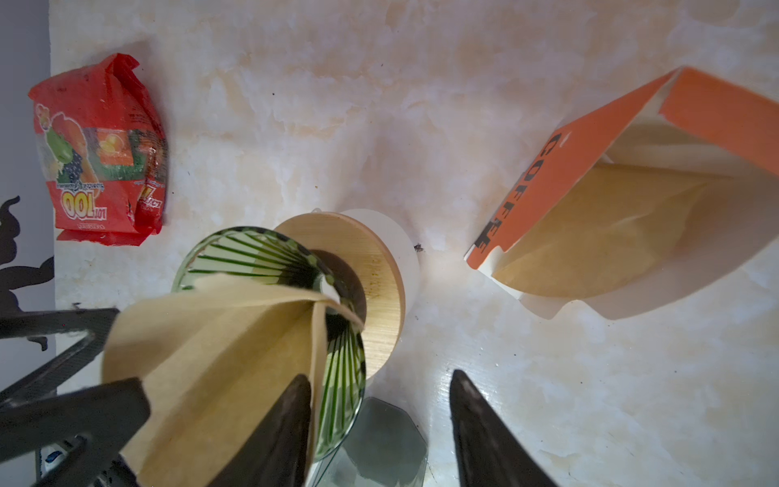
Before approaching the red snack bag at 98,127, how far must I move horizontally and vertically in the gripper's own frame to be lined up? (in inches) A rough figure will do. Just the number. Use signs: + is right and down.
[-11, -2]
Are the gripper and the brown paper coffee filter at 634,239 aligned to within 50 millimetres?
no
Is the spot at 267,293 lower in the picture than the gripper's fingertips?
no
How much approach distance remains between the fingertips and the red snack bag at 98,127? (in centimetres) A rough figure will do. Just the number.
23
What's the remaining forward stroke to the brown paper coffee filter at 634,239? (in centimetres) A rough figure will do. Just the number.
4
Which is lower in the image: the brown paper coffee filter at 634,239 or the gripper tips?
the gripper tips
